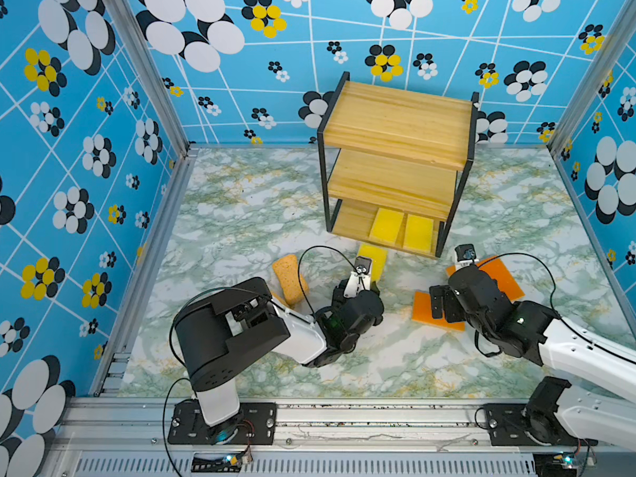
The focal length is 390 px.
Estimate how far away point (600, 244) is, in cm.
106.4
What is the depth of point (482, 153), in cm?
121.5
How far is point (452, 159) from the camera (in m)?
0.739
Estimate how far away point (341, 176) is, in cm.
93.6
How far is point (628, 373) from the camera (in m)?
0.480
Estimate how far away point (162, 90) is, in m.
1.091
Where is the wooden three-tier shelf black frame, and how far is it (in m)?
(382, 147), 0.755 m
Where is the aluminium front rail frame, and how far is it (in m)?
(320, 439), 0.739 m
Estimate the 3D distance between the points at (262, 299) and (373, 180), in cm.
45.4
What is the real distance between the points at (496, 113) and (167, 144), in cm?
101.0
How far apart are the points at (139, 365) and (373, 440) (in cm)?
50.9
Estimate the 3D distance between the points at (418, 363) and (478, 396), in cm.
13.0
